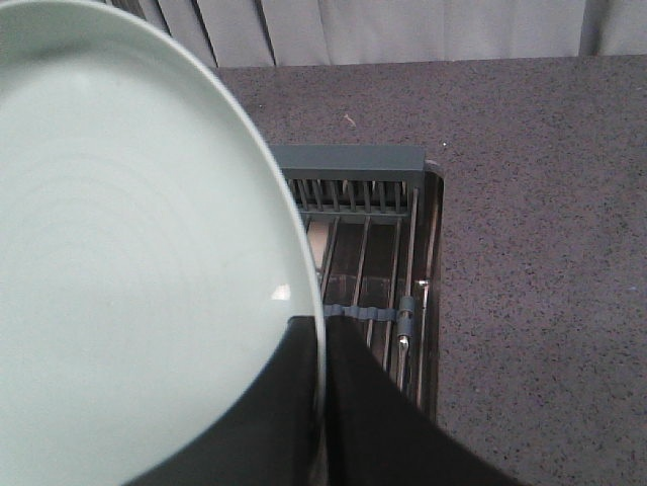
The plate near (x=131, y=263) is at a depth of 17 centimeters.
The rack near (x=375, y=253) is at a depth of 47 centimeters.
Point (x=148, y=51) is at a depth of 15 centimeters.
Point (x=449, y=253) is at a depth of 42 centimeters.
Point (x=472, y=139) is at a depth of 51 centimeters.
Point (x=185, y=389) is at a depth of 16 centimeters.
